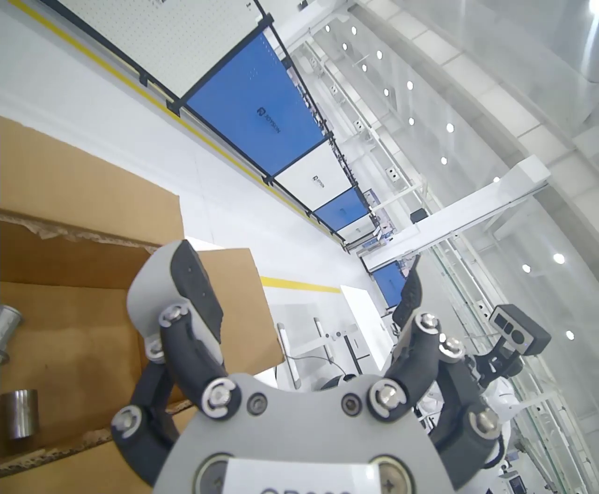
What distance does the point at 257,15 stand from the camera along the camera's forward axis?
161.9cm

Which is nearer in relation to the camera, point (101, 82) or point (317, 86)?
point (101, 82)

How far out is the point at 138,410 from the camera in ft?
0.201

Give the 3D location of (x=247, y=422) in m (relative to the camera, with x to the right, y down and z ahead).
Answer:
(-0.015, 0.043, 0.053)

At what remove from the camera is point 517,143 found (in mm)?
3592

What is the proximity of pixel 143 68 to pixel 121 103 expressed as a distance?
0.472 meters

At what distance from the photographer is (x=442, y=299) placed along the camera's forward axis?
0.092 metres

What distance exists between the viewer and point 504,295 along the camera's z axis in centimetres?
508.6

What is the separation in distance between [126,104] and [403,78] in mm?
6165

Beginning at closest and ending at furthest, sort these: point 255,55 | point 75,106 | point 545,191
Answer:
point 75,106
point 255,55
point 545,191

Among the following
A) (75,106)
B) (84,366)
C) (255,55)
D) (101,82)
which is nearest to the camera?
(84,366)

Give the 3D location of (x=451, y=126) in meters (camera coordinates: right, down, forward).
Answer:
(3.201, -2.666, 4.769)

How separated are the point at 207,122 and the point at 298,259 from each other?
1856mm

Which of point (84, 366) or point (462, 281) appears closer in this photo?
point (84, 366)

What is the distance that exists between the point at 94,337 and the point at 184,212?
1375 millimetres

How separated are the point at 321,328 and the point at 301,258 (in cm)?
98.7

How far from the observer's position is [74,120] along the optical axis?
3.596 ft

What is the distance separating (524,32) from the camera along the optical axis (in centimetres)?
281.4

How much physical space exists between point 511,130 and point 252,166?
4.408 meters

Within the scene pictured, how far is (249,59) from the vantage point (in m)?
1.870

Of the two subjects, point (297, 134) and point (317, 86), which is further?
point (317, 86)

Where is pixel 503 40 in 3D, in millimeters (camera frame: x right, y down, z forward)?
(3246, -3404, 3194)

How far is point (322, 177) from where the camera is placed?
3.540m
